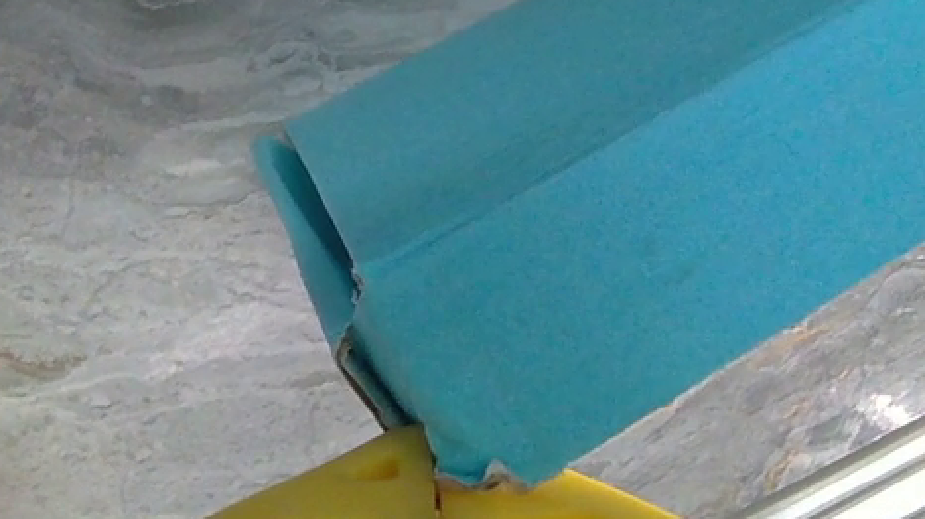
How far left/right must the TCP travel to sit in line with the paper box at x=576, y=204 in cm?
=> right by 1.6
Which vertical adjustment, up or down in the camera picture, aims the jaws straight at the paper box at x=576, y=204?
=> up
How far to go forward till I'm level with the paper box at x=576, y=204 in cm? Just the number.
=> 1.1
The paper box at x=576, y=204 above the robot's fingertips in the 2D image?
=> yes
